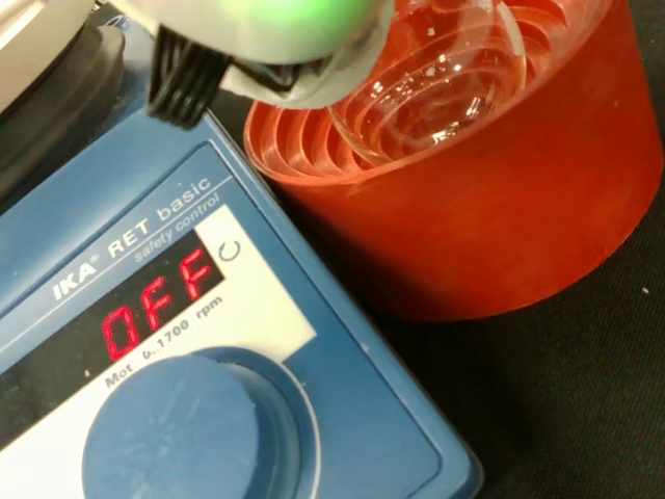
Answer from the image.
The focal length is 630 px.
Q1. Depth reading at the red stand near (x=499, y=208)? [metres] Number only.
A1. 0.127

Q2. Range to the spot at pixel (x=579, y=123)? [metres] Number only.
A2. 0.124

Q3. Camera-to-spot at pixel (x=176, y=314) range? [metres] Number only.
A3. 0.127

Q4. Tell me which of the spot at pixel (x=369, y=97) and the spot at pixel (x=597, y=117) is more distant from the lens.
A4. spot at pixel (x=369, y=97)

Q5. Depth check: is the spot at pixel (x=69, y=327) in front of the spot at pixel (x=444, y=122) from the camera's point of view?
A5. yes

